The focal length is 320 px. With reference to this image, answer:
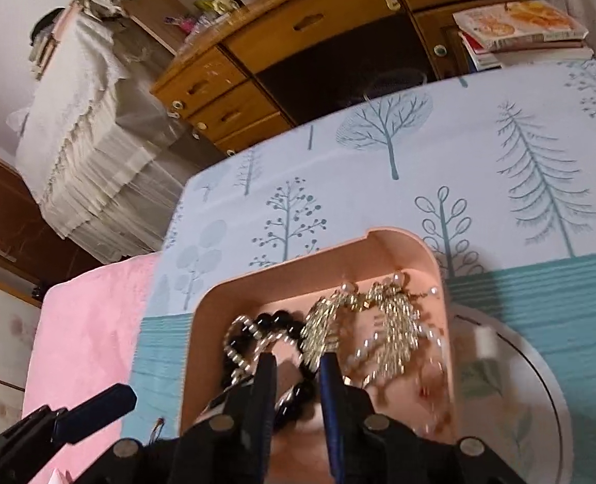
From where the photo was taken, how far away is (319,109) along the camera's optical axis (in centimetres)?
111.4

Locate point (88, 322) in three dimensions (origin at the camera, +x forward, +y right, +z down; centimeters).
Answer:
(79.2, -64.5, 22.7)

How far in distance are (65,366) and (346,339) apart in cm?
110.1

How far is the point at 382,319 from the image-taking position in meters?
0.185

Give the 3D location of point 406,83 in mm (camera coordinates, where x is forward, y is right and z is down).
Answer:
(959, 374, -563)

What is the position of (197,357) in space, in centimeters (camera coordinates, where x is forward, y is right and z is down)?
(21.2, -7.4, 8.3)

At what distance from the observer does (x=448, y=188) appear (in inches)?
8.03

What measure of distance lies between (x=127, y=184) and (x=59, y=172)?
0.555 meters

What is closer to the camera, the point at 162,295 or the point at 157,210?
the point at 162,295

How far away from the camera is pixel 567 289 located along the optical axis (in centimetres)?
12.7

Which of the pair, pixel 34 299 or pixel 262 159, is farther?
pixel 34 299

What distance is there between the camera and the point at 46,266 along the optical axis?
2.396 m

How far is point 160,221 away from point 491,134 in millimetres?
1521

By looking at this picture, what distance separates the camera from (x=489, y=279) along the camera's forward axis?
0.523ft

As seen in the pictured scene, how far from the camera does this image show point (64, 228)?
1755 millimetres

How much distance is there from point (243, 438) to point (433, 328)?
12.9 centimetres

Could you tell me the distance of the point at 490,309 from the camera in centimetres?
15.1

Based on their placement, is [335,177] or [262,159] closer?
[335,177]

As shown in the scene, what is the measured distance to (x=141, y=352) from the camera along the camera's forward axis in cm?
32.8

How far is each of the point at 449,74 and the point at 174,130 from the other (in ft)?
3.221

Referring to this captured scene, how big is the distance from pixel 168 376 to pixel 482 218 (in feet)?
1.010

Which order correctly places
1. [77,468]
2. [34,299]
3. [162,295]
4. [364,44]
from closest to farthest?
[162,295], [77,468], [364,44], [34,299]

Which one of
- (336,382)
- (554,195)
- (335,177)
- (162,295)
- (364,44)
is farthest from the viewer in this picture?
(364,44)
